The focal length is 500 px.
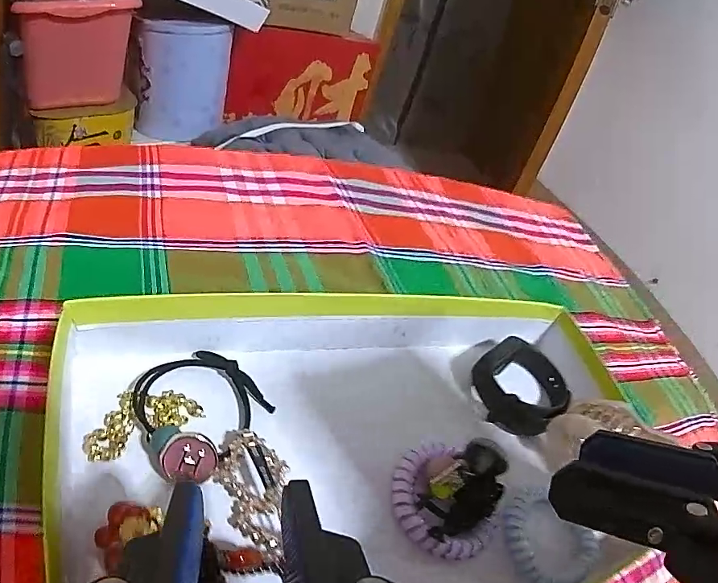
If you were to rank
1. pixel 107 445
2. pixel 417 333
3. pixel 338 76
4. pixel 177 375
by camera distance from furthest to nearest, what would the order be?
pixel 338 76, pixel 417 333, pixel 177 375, pixel 107 445

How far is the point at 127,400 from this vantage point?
0.176 meters

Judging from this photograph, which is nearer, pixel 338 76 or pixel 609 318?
pixel 609 318

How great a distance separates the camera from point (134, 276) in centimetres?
23.5

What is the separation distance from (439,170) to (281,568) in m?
1.961

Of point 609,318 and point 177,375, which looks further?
point 609,318

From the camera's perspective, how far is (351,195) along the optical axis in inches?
14.65

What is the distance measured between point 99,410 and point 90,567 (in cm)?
6.4

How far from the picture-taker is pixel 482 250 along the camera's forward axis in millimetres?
383

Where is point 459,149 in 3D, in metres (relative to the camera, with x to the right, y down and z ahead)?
(0.480, -0.653, 2.196)

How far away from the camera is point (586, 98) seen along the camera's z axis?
5.842 feet

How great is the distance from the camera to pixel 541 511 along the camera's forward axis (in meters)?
0.208

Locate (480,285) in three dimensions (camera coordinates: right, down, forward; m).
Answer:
(0.086, -0.006, 0.342)

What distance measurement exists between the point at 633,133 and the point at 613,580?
1896 millimetres

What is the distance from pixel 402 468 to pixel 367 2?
1.303m

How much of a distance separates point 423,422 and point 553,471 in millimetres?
78

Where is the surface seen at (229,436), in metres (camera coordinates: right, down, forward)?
(-0.049, 0.056, 0.181)

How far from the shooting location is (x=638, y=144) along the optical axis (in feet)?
5.372

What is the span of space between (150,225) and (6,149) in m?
0.536

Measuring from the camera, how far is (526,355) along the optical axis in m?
0.280

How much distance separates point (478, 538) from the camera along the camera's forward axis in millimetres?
181

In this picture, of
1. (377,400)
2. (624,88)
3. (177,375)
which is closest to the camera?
(177,375)

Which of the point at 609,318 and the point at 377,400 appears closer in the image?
the point at 377,400
